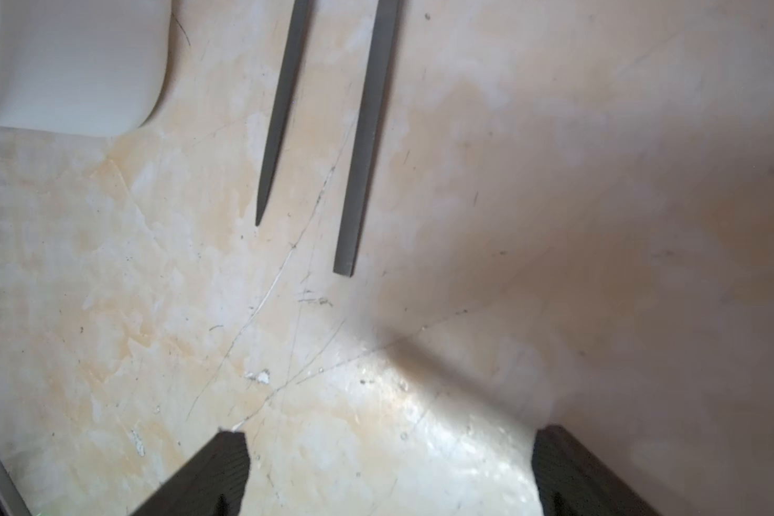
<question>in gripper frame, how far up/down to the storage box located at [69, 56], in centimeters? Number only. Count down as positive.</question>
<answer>-9.2</answer>
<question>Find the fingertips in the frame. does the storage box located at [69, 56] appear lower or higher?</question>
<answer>higher</answer>
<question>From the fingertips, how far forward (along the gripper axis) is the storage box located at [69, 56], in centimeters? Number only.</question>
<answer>8.5</answer>
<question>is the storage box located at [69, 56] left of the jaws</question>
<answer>yes</answer>
